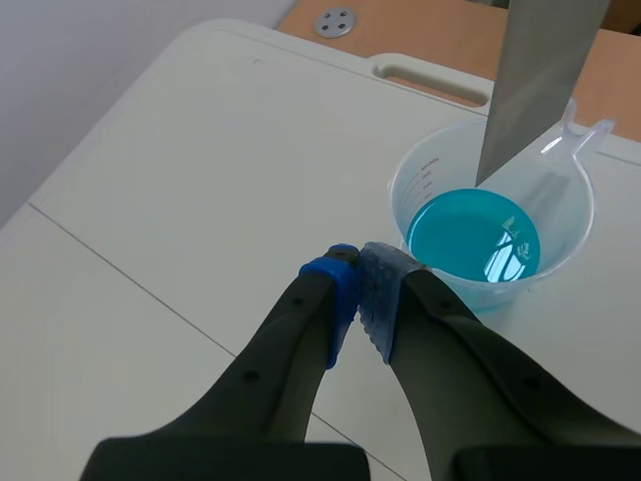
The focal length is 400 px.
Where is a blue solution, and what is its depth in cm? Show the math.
Location: (471, 233)
Edges: (416, 214), (540, 256)
Apparent size = sqrt((540 - 416)^2 + (256 - 214)^2) = 131 px
Actual size ≈ 7.9 cm
Depth = focal length * actual size / apparent size = 400 * 7.9 / 131 = 24.1 cm
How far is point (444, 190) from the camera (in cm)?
26.3
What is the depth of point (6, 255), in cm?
34.3
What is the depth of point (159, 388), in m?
0.267
